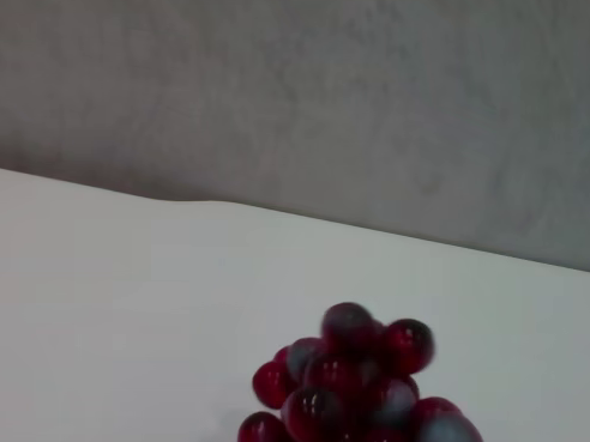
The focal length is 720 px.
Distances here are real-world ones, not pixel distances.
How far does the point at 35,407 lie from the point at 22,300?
8.1 cm

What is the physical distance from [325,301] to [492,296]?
11.2 cm

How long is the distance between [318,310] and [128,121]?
202 mm

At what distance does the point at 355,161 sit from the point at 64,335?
0.226 meters

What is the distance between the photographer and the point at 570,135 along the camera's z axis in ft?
1.500

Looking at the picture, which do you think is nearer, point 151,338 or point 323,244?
point 151,338

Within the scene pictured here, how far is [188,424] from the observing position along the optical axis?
1.030 ft

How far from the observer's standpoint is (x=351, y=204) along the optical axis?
50.4cm

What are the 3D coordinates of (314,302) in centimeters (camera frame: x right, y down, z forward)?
(1.1, 4.7, 41.6)

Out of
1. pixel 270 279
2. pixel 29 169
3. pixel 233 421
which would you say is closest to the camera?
pixel 233 421

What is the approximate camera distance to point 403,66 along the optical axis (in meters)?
0.457

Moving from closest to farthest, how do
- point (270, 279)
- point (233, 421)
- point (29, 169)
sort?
point (233, 421) → point (270, 279) → point (29, 169)

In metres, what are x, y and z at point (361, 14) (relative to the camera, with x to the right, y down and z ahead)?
(0.041, -0.127, 0.453)

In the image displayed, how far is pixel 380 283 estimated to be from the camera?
0.450m

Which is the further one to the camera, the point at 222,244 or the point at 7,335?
the point at 222,244

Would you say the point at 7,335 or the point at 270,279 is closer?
the point at 7,335

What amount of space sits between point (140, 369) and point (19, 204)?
17.9 centimetres

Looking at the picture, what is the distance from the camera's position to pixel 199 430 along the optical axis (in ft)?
1.024

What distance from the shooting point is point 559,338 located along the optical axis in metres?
0.429

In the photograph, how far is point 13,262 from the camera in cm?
40.1

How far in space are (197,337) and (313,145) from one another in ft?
0.572

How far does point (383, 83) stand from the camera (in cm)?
46.3

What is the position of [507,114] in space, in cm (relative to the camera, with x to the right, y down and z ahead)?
(13.1, -6.6, 45.8)
